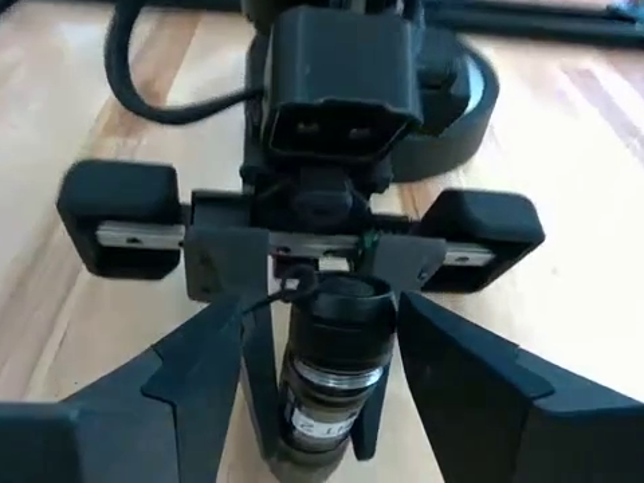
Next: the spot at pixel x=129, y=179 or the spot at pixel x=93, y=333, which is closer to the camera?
the spot at pixel x=129, y=179
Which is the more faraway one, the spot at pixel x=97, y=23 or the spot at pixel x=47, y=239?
the spot at pixel x=97, y=23
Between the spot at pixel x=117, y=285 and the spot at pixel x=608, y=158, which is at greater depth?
the spot at pixel x=608, y=158
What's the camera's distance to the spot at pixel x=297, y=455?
136 mm
